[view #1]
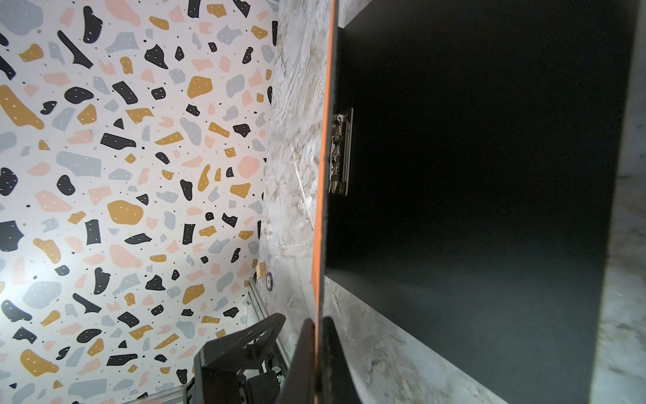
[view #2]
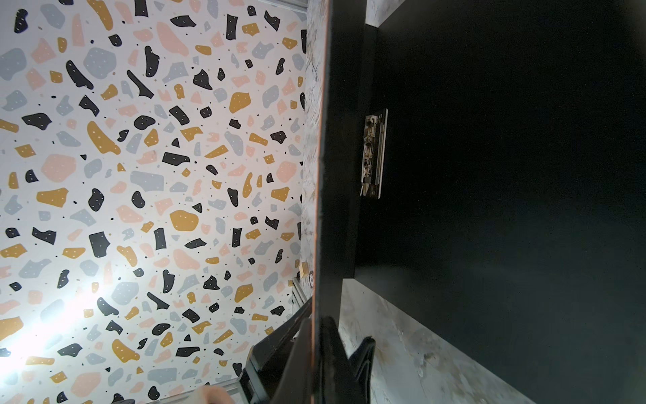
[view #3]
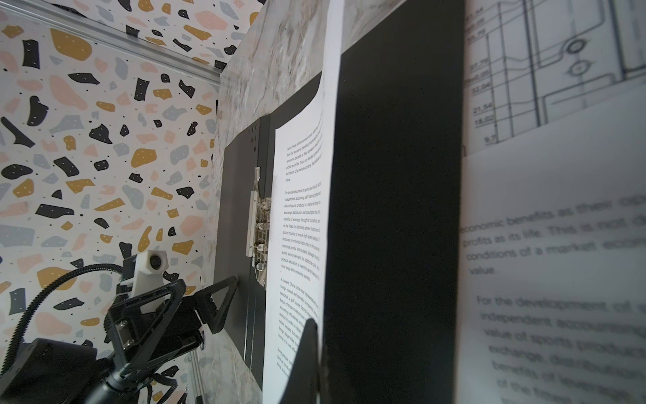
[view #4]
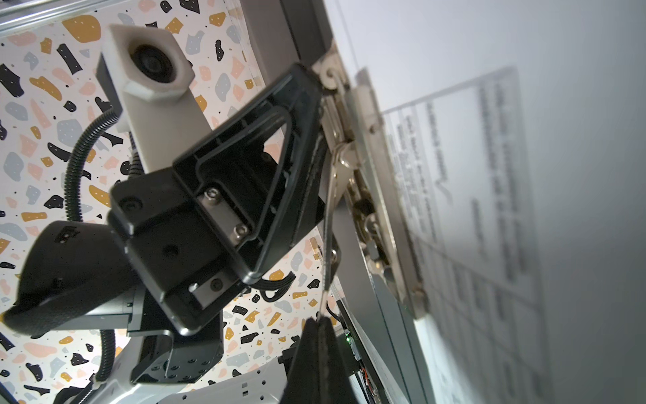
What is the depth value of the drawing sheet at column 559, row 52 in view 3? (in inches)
3.1 inches
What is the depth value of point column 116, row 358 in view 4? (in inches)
8.8 inches
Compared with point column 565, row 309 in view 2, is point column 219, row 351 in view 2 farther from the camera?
yes
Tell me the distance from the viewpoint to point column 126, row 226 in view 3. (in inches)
23.2 inches
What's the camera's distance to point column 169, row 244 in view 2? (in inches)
23.1 inches
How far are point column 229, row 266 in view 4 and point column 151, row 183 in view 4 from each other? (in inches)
2.0 inches
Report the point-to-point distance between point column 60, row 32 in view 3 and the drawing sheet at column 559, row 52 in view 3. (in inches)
32.5 inches
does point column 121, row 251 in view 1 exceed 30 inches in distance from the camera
no
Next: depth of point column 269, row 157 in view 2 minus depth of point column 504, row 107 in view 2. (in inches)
19.0 inches
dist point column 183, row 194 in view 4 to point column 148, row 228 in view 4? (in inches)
0.8 inches
